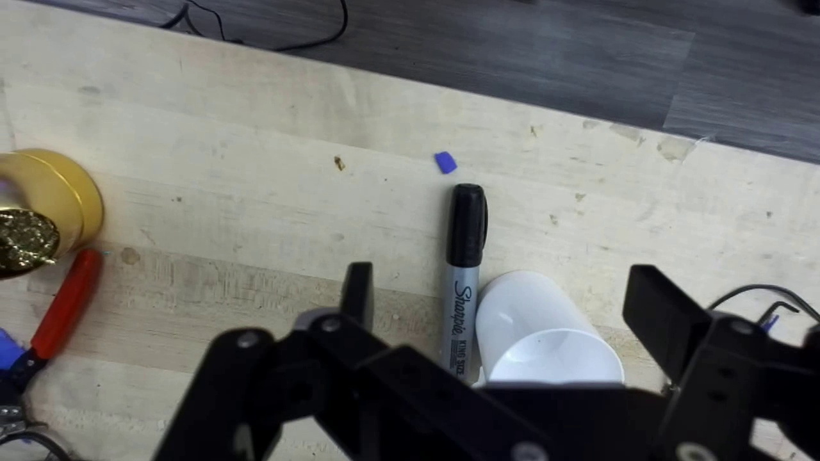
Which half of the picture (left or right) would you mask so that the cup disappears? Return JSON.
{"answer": "right"}
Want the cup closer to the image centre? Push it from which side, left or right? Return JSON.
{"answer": "right"}
